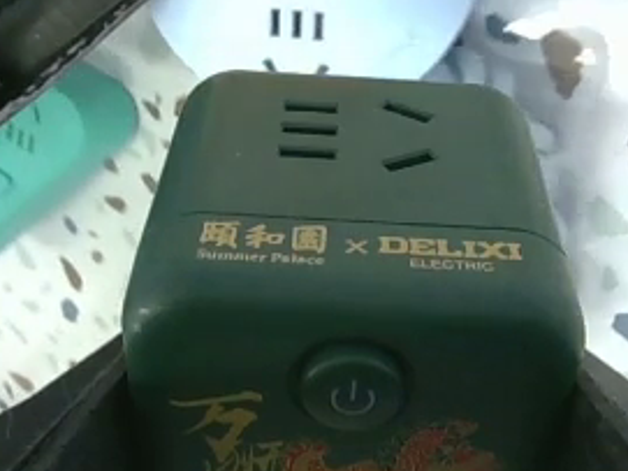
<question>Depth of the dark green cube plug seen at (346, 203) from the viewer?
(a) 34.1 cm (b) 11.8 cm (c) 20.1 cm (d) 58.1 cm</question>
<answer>b</answer>
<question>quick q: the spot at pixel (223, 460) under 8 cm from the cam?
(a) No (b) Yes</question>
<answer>a</answer>
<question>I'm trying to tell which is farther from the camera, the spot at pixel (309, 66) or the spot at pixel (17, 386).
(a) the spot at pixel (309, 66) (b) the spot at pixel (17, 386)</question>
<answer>b</answer>
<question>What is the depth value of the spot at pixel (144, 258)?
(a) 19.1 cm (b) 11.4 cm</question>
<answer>b</answer>
